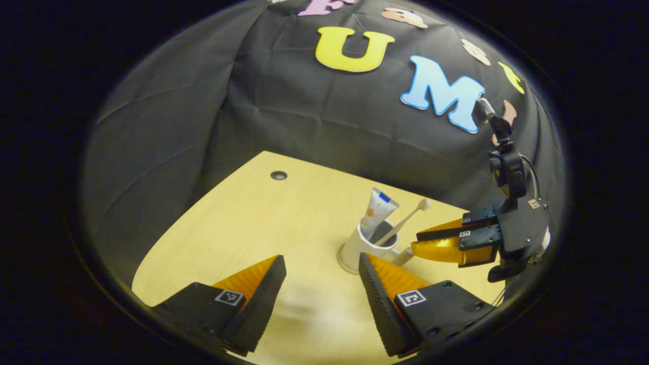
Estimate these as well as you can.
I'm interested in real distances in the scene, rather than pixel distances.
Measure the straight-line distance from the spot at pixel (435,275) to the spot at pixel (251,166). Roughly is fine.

31 in

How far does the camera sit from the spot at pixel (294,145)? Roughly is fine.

33 in

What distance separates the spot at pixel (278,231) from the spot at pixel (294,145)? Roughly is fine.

23 in

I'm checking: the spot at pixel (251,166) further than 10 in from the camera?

yes

